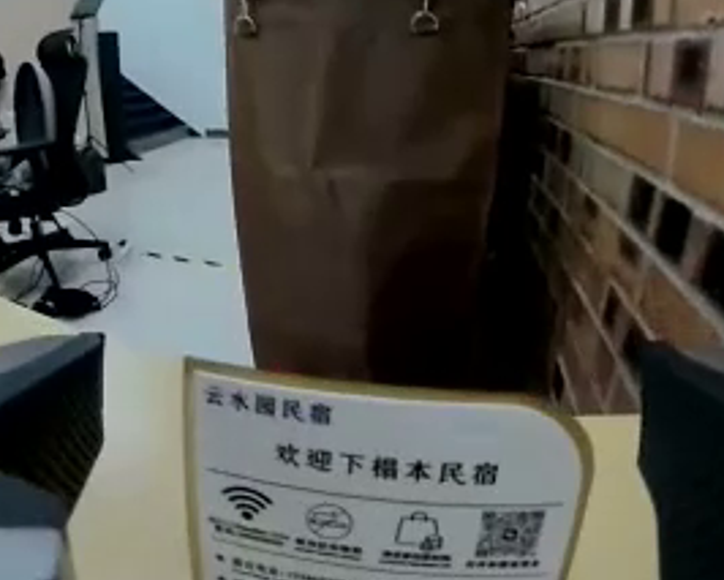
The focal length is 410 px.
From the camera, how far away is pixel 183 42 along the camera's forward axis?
4.003 meters

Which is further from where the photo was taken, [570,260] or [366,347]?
[366,347]

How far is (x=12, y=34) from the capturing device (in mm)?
2152

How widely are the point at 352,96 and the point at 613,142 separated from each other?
11.76 inches

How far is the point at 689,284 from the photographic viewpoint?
0.255 m

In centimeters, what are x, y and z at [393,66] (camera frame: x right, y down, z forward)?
(3.7, -24.9, 41.5)

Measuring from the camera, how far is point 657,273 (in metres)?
0.302

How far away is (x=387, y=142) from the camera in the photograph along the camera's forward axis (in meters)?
0.460

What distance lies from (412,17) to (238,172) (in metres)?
0.322

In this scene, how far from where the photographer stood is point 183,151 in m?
4.046

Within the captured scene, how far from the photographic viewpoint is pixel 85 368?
0.094 metres

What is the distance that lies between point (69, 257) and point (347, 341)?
77.92 inches

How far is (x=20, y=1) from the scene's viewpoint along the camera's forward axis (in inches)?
82.82

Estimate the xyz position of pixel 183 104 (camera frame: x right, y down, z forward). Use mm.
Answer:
(-2231, -2147, 4423)

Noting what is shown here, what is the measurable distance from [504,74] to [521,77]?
1.462 feet

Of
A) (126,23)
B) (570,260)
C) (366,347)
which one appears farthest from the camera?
(126,23)

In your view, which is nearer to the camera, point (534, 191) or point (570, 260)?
point (570, 260)

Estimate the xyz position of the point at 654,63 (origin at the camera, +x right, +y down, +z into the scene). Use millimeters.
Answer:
(253, -172, 265)

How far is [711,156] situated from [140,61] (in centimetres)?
562.3

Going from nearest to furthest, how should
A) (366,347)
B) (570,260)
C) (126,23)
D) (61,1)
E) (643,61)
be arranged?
(643,61) < (570,260) < (366,347) < (61,1) < (126,23)

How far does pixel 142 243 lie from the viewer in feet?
6.975

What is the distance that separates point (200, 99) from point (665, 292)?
514.4 cm

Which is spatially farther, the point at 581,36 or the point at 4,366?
the point at 581,36
